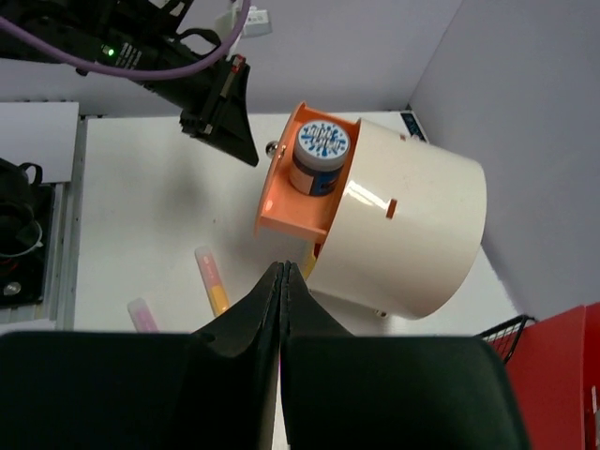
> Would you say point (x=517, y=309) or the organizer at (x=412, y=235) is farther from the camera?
Point (x=517, y=309).
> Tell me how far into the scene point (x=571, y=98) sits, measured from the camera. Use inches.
20.8 in.
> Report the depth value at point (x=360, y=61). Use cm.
77.4 cm.
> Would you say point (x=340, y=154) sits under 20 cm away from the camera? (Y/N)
N.
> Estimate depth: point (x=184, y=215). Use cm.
62.0 cm.
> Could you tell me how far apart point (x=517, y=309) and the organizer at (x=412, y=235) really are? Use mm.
389 mm.
